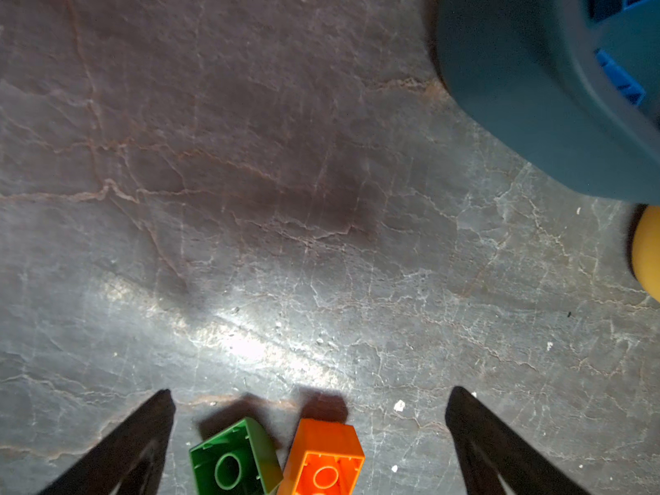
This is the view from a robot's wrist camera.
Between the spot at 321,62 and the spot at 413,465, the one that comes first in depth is the spot at 321,62.
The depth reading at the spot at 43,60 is 0.094 meters.
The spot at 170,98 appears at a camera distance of 0.107 meters.
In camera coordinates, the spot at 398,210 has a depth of 0.142 meters.
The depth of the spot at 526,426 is 0.201 meters.
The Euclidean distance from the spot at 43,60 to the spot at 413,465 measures 0.266 meters.
